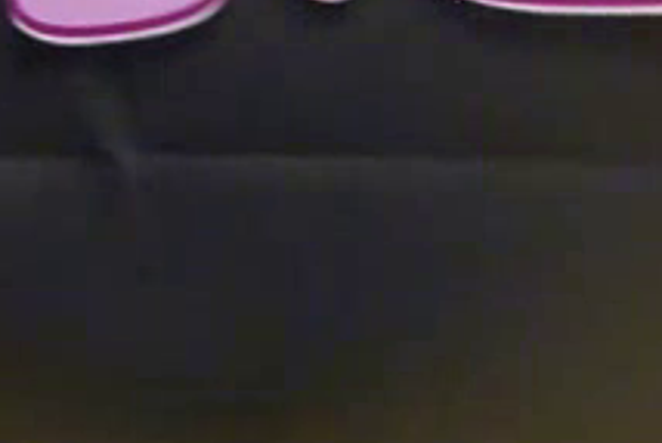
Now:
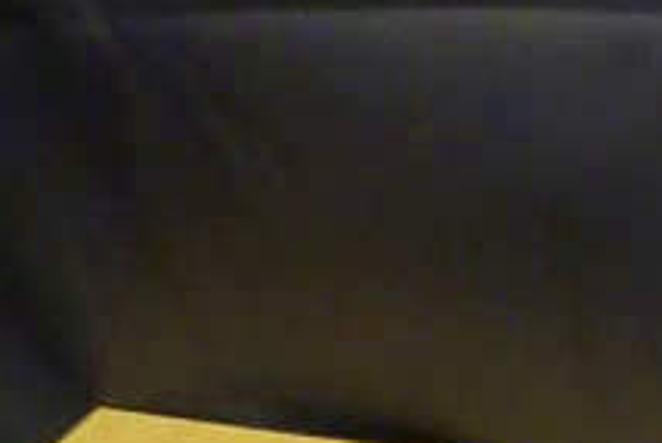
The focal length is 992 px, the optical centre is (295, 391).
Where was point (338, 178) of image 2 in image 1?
out of view
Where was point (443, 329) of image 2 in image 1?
out of view
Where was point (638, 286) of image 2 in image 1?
[5, 345]
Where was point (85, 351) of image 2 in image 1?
out of view
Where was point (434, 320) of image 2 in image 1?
out of view
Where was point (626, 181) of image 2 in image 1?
out of view
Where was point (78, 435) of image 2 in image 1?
out of view
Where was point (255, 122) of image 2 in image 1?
out of view
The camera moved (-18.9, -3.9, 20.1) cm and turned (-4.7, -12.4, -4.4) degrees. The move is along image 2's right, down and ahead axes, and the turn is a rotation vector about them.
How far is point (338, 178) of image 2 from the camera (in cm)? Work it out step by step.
Match in image 1: out of view, so can't triangulate
Depth by eye ≈ 42.3 cm
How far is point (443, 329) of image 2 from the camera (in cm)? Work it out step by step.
Match in image 1: out of view, so can't triangulate
Depth by eye ≈ 46.3 cm
